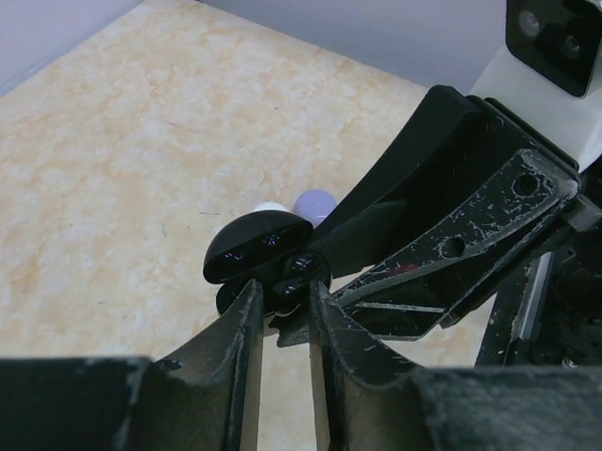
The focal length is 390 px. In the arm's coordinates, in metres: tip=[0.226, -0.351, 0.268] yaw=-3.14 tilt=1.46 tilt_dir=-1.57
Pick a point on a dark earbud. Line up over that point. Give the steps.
Dark earbud: pixel (287, 291)
Going straight down, the gripper lands at: (283, 414)
Error right in the image ≈ 0.000 m
Error up in the image ≈ 0.001 m
Image right, in the arm's axes = (cos(yaw), sin(yaw)) = (cos(-3.14), sin(-3.14)) = (-1.000, -0.002)
Image up, in the arm's axes = (-sin(yaw), cos(yaw)) = (0.002, -1.000)
Move = error right × image right + error up × image up = 0.000 × (-1.000, -0.002) + 0.001 × (0.002, -1.000) = (0.000, -0.001) m
Target = tip + move = (0.226, -0.351) + (0.000, -0.001) = (0.226, -0.352) m
Distance to move = √(0.000² + (-0.001)²) = 0.001 m
Lined up before the move (within 0.02 m)? 0.001 < 0.02, so yes
